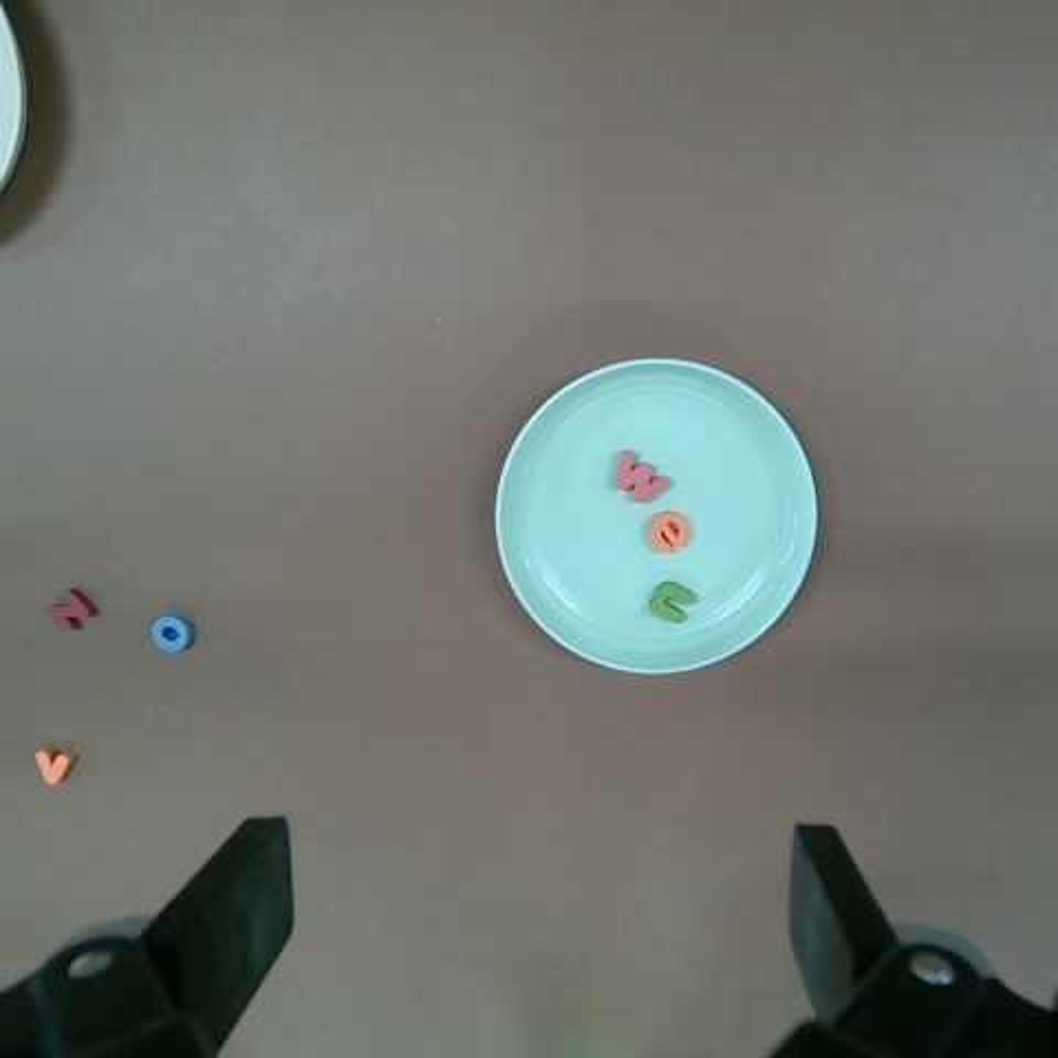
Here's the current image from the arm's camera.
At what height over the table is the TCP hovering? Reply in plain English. The drop is 39.6 centimeters.
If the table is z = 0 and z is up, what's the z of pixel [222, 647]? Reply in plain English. Its height is 0.0 centimeters.
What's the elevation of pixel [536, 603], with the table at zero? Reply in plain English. It's 1.8 centimeters up.
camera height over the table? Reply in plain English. It's 54.4 centimeters up.
